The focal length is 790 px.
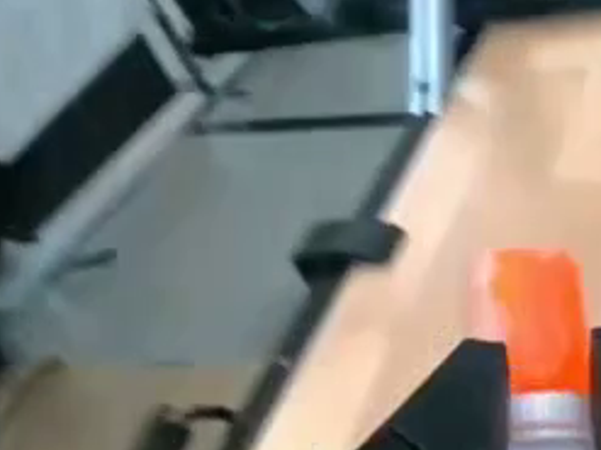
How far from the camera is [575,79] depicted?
1.521 feet

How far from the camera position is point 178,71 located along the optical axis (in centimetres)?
268.0

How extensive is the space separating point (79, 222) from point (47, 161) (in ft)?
0.581

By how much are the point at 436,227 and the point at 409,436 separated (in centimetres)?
35.0

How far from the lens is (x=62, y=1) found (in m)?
2.328

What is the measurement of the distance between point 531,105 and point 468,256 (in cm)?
12.8

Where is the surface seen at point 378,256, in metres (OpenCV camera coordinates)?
(0.042, 0.016, 0.412)

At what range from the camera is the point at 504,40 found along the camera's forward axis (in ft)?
1.756

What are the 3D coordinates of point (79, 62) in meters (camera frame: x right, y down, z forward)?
(-0.593, -0.454, 2.358)

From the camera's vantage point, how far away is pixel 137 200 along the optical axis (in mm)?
2292

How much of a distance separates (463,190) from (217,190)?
1.756m

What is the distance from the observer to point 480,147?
452mm

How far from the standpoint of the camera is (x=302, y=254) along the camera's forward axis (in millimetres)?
440

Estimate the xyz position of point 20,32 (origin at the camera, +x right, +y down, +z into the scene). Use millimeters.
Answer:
(-698, -496, 2214)

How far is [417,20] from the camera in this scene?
0.510m

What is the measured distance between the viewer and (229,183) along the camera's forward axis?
215.2cm

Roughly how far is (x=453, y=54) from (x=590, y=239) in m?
0.229
